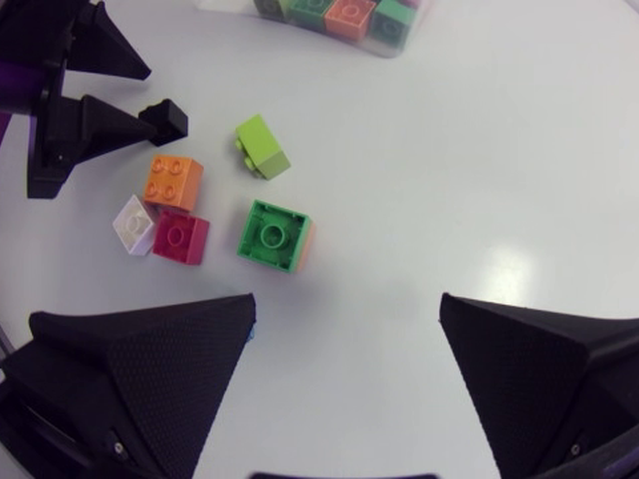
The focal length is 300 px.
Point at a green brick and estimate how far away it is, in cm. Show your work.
Pixel: (273, 244)
Endpoints: (267, 264), (285, 209)
Apparent size = sqrt((285 - 267)^2 + (264 - 209)^2) = 58 px
Actual size ≈ 3.2 cm
Depth = focal length * actual size / apparent size = 300 * 3.2 / 58 = 16.6 cm
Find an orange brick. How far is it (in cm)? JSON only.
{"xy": [172, 184], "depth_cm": 16.1}
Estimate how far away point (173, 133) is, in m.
0.198
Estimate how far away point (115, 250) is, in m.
0.197
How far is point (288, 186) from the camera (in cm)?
20.2
